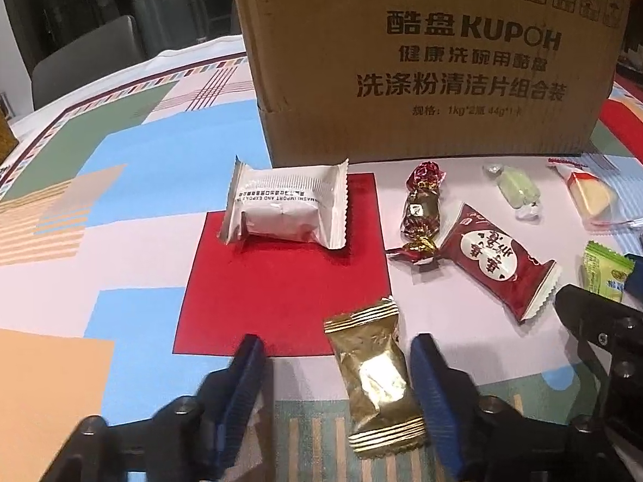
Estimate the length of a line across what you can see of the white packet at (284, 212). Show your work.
Physical span ~ 3.4 cm
Endpoints: (283, 240), (286, 168)
Span in pixels = sqrt((286 - 283)**2 + (240 - 168)**2) = 72 px
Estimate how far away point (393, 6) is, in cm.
11.8
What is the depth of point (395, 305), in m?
0.129
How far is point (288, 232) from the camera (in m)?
0.154
